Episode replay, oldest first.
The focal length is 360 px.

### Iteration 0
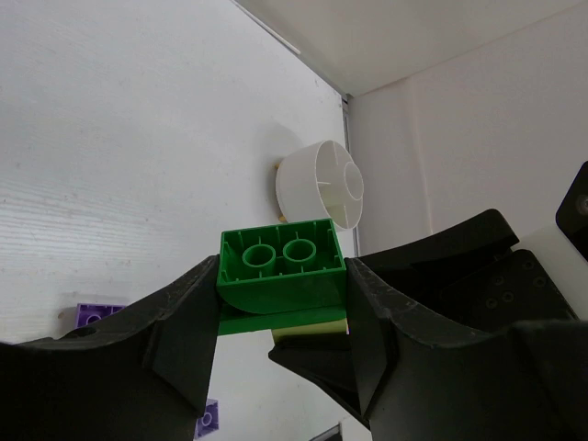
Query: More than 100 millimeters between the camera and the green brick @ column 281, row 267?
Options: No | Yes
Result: Yes
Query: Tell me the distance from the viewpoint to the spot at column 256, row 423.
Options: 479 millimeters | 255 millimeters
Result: 479 millimeters
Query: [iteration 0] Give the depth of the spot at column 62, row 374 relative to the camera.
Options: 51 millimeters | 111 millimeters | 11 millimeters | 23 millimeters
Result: 51 millimeters

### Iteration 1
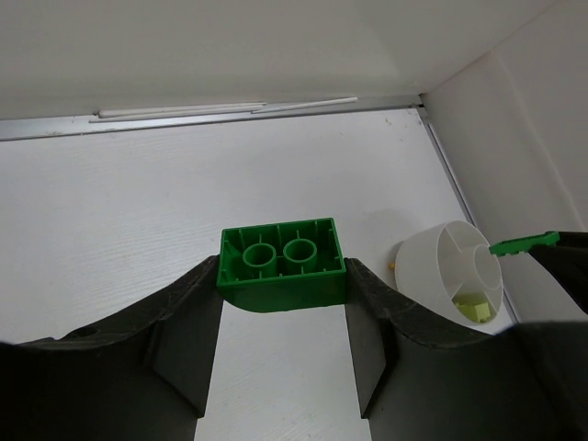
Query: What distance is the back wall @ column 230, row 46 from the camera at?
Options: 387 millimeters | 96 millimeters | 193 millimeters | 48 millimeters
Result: 387 millimeters

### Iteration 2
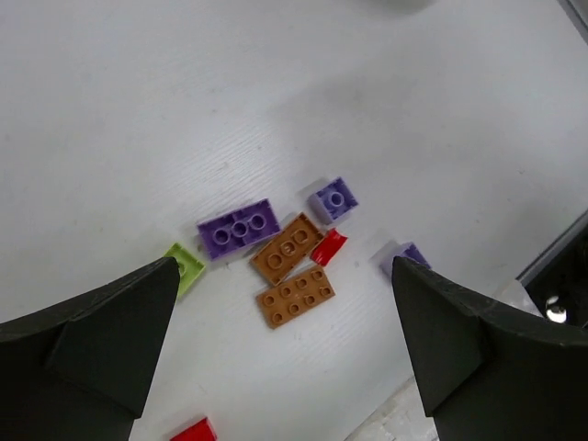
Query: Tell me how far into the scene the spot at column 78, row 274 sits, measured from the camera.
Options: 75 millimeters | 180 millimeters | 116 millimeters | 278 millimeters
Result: 278 millimeters
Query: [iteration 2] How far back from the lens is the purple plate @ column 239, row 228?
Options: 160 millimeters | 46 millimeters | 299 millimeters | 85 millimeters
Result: 299 millimeters

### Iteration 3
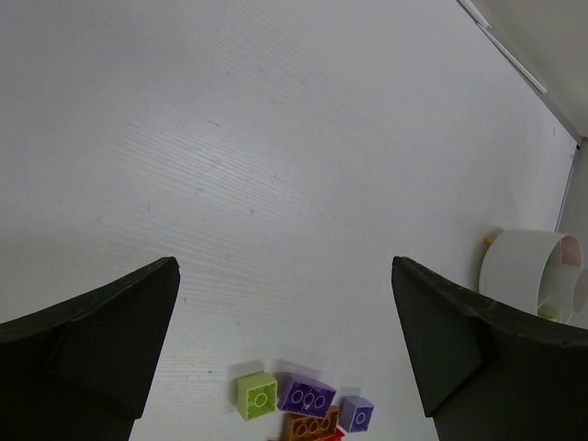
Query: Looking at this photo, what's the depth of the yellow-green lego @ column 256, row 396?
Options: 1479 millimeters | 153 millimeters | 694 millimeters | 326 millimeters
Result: 326 millimeters
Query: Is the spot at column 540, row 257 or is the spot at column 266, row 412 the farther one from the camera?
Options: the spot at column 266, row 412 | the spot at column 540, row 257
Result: the spot at column 540, row 257
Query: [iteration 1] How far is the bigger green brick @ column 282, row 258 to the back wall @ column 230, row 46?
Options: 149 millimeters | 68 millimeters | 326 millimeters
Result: 326 millimeters
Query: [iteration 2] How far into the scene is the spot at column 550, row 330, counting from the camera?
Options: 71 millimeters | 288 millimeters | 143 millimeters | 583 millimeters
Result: 71 millimeters
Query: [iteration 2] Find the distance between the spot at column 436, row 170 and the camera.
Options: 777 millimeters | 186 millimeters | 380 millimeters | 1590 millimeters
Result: 380 millimeters
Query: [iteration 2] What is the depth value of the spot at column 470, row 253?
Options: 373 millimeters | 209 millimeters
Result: 373 millimeters
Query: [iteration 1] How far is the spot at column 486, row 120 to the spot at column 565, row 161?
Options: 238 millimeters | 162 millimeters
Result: 162 millimeters
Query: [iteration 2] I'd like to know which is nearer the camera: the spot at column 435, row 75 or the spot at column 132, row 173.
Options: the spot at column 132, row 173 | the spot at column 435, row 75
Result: the spot at column 132, row 173
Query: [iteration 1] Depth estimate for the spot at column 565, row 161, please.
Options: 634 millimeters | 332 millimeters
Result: 634 millimeters
